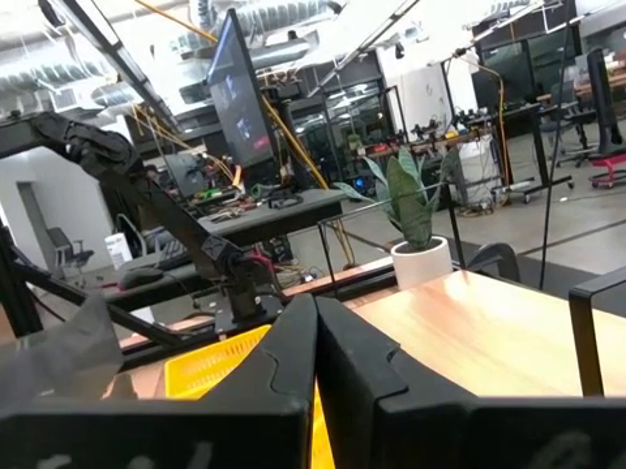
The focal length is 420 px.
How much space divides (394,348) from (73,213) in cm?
462.3

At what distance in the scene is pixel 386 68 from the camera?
4.711m

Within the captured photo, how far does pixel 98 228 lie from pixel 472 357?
4273 millimetres

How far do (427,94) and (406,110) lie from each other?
25.3 cm

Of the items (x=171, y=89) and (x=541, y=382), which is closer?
(x=541, y=382)

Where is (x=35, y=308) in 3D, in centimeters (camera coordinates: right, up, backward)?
(-48.4, -12.9, -69.8)

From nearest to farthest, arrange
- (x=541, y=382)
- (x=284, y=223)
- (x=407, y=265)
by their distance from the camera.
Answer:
(x=541, y=382) → (x=407, y=265) → (x=284, y=223)

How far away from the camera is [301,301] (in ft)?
0.324

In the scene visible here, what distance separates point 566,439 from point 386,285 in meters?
0.774

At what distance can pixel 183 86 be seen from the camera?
4140 millimetres

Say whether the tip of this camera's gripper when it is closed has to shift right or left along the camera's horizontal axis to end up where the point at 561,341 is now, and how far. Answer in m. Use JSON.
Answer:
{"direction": "right", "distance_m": 0.255}

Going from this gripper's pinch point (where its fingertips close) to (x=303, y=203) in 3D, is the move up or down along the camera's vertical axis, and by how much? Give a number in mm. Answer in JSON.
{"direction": "up", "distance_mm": 102}

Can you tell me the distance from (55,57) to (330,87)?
8.818 ft

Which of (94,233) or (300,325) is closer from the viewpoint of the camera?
(300,325)

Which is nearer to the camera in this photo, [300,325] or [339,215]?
[300,325]

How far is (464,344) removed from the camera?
493mm

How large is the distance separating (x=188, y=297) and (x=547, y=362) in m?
0.876

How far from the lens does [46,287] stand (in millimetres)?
696

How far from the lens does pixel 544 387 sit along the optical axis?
1.291ft

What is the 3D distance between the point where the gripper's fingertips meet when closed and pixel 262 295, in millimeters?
727

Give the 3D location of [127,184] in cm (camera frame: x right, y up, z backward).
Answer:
(-28.0, 7.6, -61.7)

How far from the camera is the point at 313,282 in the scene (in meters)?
0.888

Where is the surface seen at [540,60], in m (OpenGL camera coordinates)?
(2.105, 1.619, -4.101)

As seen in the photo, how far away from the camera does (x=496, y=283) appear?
62.6cm

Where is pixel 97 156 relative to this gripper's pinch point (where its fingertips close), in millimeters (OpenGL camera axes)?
(-309, 130, -470)

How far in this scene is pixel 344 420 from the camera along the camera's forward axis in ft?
0.246

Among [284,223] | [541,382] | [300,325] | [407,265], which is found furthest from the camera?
[284,223]
